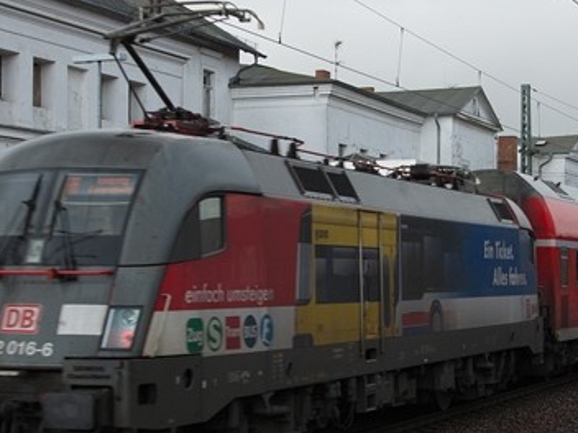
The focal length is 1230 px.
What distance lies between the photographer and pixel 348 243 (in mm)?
12962

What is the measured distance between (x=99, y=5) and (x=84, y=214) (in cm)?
2274

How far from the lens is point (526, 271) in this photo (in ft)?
64.3

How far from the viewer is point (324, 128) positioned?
45095 millimetres

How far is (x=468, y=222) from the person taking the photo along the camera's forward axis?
17.0 metres

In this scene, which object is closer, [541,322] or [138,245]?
[138,245]

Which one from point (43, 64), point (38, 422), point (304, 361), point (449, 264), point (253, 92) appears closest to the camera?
point (38, 422)

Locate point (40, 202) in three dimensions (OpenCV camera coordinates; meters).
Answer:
(-2.07, -0.12, 10.24)

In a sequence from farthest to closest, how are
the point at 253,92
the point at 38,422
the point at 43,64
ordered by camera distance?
the point at 253,92
the point at 43,64
the point at 38,422

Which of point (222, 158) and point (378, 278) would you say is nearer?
point (222, 158)

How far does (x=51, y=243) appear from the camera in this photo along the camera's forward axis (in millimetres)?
9991

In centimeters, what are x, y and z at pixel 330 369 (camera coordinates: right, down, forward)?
(43, 156, 1251)

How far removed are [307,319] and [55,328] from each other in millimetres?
3048

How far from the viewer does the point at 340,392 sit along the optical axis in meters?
13.1

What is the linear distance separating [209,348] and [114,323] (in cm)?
100

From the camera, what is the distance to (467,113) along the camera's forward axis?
198 feet

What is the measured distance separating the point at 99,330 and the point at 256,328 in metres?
1.87

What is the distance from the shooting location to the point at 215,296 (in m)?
10.3

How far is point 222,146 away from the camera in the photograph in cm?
1089

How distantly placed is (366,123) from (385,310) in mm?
35309

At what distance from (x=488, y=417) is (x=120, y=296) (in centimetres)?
892

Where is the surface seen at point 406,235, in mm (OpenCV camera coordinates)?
(1395, 225, 14614)

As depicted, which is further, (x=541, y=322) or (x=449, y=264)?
(x=541, y=322)
